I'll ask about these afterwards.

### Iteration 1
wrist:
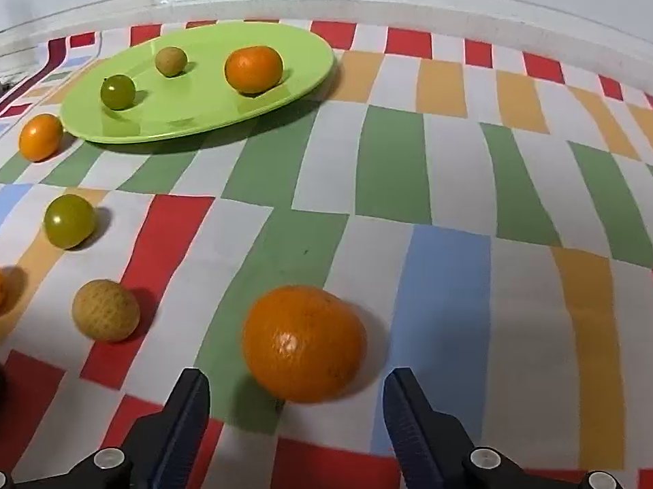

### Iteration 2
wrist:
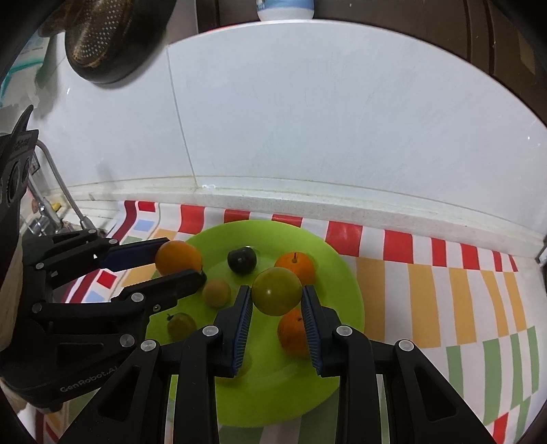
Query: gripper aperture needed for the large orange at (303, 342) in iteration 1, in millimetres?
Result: 40
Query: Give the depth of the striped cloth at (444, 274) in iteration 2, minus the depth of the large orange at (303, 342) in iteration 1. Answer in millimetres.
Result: 84
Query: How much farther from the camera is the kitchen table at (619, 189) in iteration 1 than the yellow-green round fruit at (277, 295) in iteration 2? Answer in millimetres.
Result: 97
